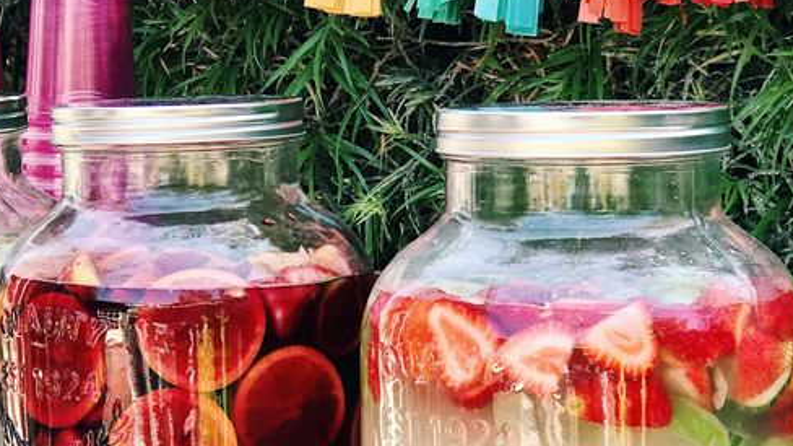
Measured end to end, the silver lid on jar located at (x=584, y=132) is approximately 0.13 metres.
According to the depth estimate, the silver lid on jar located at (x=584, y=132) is 1.21 metres from the camera.
